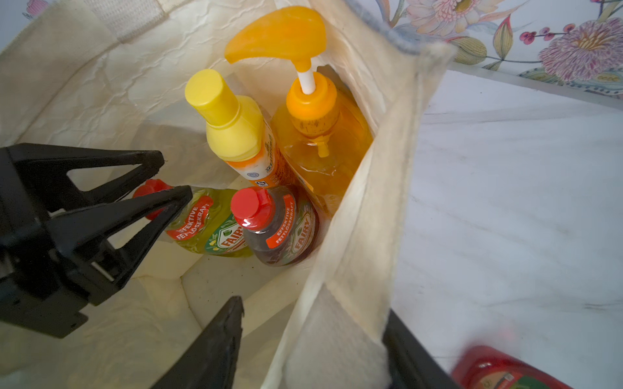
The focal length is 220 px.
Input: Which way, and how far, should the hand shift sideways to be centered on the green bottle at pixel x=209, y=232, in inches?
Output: left: 3.8
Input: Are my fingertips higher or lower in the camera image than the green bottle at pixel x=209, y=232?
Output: lower
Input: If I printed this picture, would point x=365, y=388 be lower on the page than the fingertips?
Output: yes
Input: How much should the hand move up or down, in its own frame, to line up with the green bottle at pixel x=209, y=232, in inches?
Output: down: 1.9
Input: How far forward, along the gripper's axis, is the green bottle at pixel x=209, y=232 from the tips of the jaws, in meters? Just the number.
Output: 0.112
